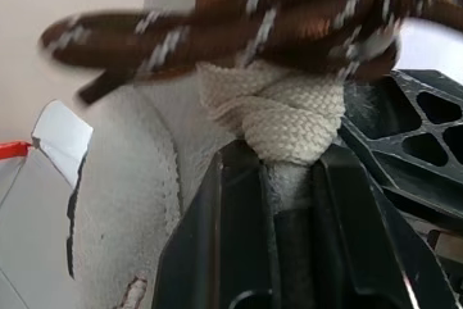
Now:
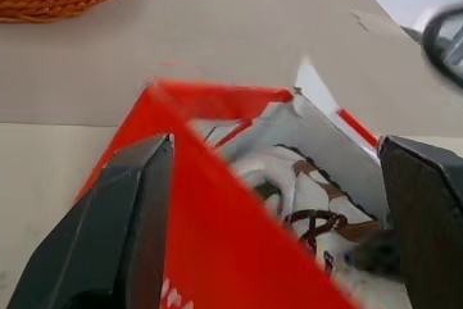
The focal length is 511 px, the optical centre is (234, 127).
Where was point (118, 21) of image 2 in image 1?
out of view
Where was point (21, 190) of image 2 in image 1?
out of view
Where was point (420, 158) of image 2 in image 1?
on the gripper
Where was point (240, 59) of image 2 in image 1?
[18, 83]
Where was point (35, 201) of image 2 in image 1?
out of view
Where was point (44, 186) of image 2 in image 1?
out of view
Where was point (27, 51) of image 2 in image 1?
out of view
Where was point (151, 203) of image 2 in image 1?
on the gripper
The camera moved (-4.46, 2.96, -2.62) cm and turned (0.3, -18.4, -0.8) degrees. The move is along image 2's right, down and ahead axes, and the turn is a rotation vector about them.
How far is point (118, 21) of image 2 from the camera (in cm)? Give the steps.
Match in image 1: out of view, so can't triangulate
Estimated depth ≈ 46.3 cm
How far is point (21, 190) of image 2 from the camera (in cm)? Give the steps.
Match in image 1: out of view, so can't triangulate
Estimated depth ≈ 28.0 cm
